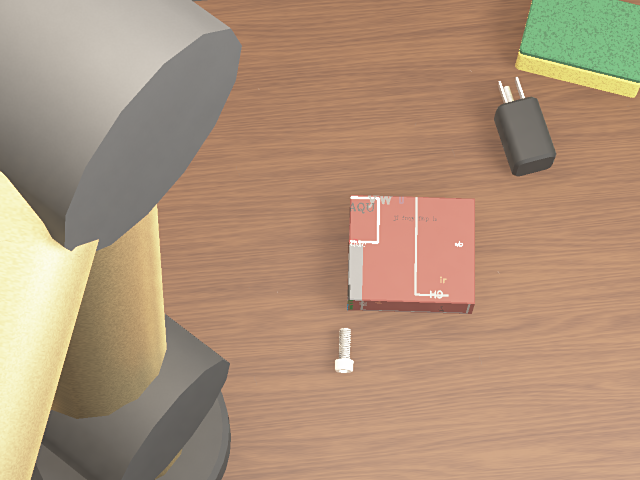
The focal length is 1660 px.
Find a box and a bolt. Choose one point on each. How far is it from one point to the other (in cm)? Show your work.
Box: pixel (411, 254), depth ≈ 113.5 cm
Bolt: pixel (344, 352), depth ≈ 113.0 cm
Difference across the image ≈ 8.1 cm
Depth difference = 113.5 − 113.0 = 0.5 cm
Distance = √(difference across the image² + depth difference²) = √(8.1² + 0.5²) = 8.1 cm
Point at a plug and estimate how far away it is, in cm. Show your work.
Location: (523, 133)
Edges: (508, 86), (536, 171)
Size in pixels = √((536 − 508)² + (171 − 86)²) = 89 px
True size ≈ 6.7 cm
Depth = focal length × true size ÷ size in pixels = 1660 × 6.7 ÷ 89 = 125.0 cm
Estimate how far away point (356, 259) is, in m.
1.134
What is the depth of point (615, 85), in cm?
118.9
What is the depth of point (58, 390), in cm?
86.5
